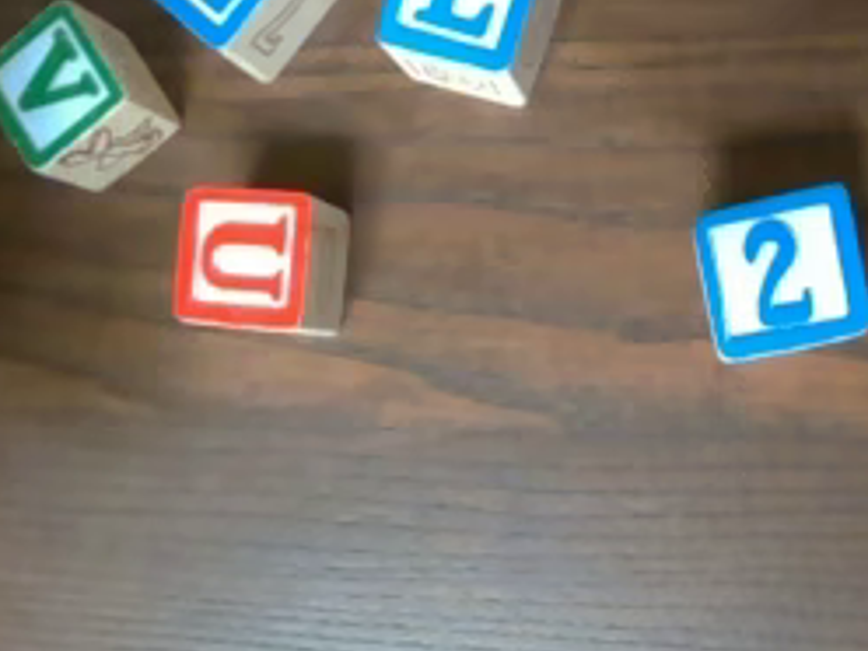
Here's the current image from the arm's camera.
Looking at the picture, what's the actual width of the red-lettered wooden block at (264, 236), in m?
0.037 metres

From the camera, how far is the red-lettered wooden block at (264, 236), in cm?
24.8 centimetres

